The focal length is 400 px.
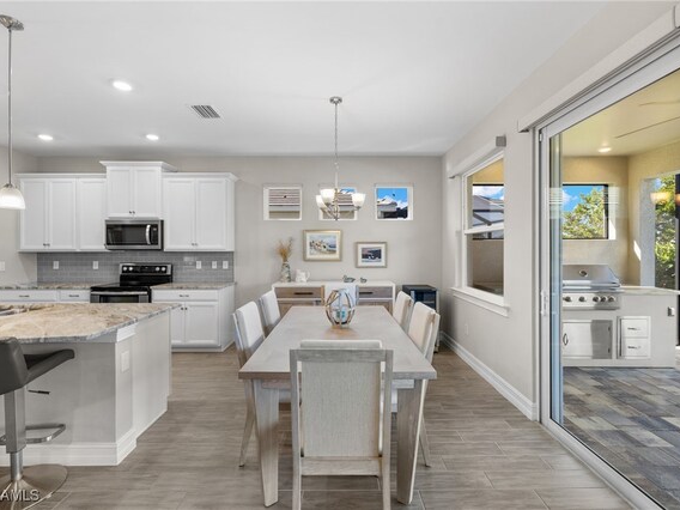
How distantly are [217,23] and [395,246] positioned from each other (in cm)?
396

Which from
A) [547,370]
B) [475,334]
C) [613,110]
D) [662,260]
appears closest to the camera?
[662,260]

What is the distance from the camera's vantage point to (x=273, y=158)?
5.78 m

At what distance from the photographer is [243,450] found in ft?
8.01

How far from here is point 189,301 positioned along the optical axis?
505 cm

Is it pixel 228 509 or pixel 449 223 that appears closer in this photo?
pixel 228 509

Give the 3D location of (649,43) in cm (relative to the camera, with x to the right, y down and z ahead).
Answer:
(139, -95, 181)

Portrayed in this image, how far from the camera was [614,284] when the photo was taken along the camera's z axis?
234cm

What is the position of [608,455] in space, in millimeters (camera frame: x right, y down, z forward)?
(1592, 1187, 2391)

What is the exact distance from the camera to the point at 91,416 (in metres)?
2.48

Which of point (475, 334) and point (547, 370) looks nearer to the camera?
point (547, 370)

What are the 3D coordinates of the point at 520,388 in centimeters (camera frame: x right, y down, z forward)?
(146, 108, 328)

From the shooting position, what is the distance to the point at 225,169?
5.75m

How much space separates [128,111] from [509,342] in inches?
163

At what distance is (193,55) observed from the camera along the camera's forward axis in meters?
2.77

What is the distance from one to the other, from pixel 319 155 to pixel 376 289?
6.78 feet

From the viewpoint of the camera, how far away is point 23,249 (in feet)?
17.6

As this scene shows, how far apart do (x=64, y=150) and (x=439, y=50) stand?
5127 millimetres

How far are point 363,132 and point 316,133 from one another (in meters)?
0.54

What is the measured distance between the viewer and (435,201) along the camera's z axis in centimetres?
580

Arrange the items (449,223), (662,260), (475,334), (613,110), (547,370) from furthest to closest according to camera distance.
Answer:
(449,223) > (475,334) > (547,370) > (613,110) > (662,260)

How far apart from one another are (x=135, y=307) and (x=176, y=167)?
3.24 m

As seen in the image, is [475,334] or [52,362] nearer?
[52,362]
